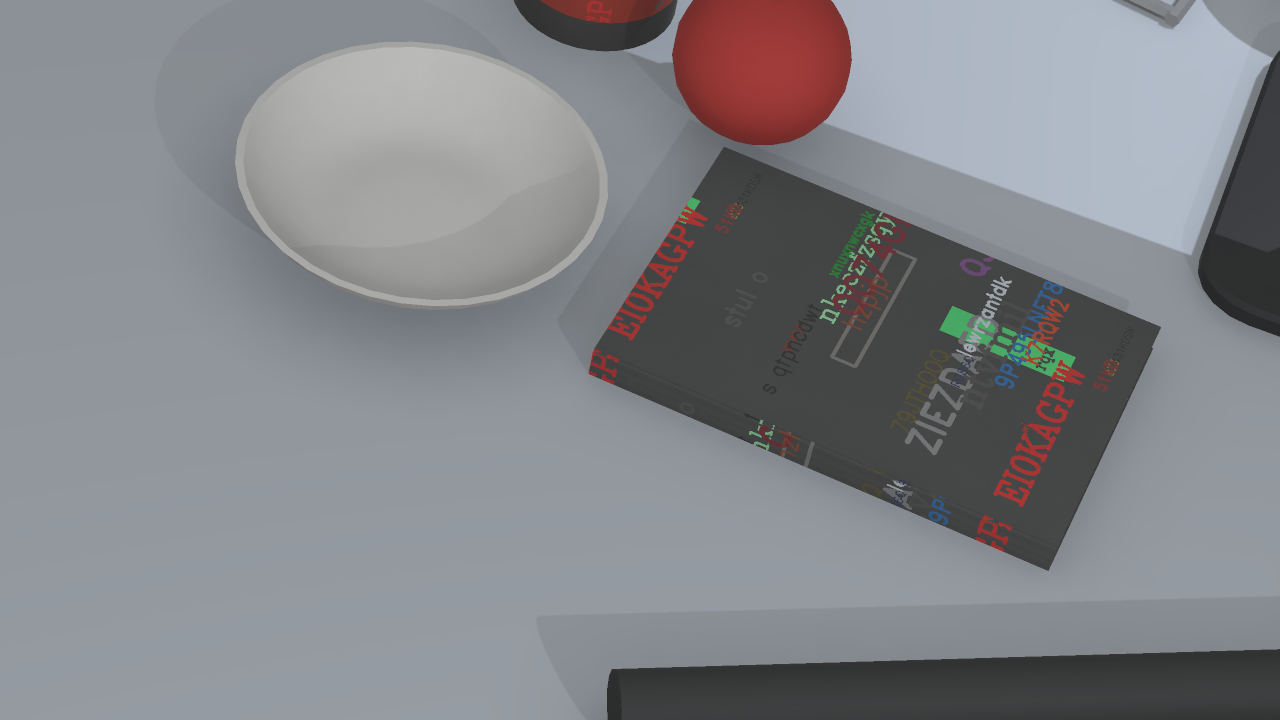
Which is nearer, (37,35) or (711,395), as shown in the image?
(711,395)

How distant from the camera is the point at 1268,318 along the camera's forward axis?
127.9 centimetres

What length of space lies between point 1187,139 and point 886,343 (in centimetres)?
19.2

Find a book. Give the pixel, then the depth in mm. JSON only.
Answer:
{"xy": [879, 355], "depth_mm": 1231}

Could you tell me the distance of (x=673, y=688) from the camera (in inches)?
43.28

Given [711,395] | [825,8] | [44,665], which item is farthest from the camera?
[825,8]

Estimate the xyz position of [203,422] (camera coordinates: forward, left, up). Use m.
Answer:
(1.179, 0.151, -0.022)

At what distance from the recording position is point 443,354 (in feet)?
3.993

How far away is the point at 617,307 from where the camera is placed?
1245 millimetres

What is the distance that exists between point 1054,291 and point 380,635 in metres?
0.301

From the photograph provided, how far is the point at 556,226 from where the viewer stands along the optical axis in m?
1.252

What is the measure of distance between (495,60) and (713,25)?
0.275ft

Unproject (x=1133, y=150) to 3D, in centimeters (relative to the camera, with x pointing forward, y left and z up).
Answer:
(134.4, -19.5, 8.3)

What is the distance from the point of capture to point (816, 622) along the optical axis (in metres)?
1.159

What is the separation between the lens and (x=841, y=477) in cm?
120.2

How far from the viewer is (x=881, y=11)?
137.8 cm

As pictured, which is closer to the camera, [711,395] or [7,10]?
[711,395]

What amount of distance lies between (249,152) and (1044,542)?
32.0cm
